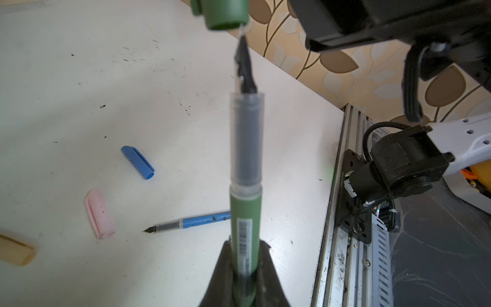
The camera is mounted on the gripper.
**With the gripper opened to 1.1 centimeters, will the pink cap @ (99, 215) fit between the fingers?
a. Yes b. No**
b

